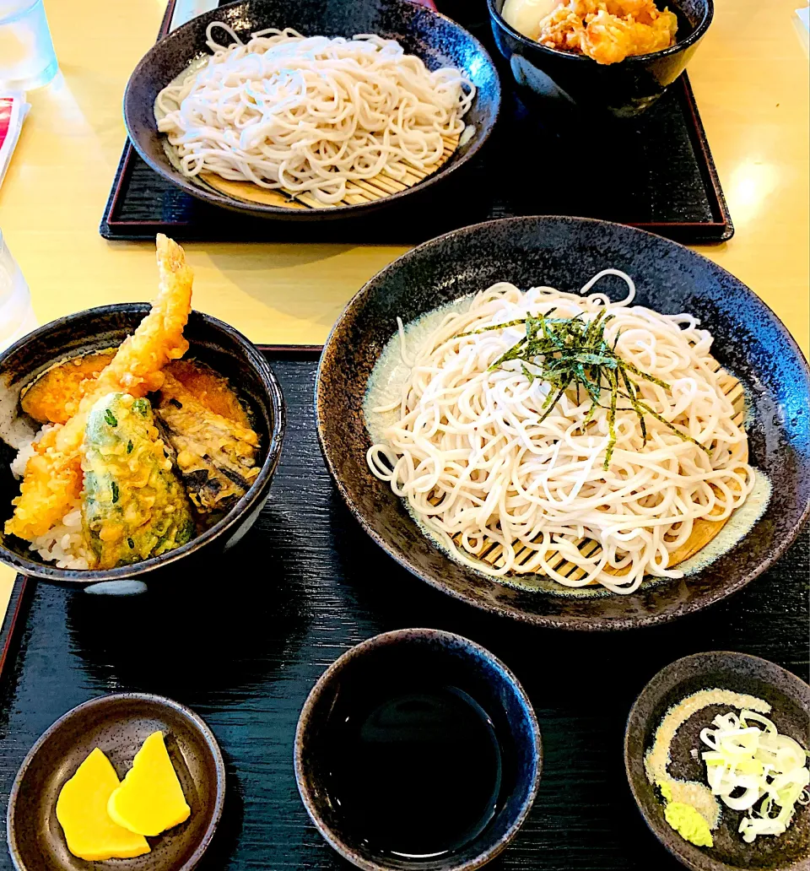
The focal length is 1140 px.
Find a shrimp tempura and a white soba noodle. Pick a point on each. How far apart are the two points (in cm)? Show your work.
Shrimp tempura: at (120, 375), depth ≈ 49.7 cm
White soba noodle: at (564, 455), depth ≈ 52.8 cm
Difference across the image ≈ 20.1 cm
Depth difference = 52.8 - 49.7 = 3.1 cm
Total distance = sqrt(difference across the image^2 + depth difference^2) = sqrt(20.1^2 + 3.1^2) = 20.3 cm
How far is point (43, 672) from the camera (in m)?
0.486
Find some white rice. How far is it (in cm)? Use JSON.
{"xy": [65, 531], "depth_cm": 48.5}
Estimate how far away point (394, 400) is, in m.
0.563
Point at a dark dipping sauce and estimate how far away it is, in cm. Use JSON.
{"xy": [415, 770], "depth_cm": 43.8}
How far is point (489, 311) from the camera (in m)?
0.582
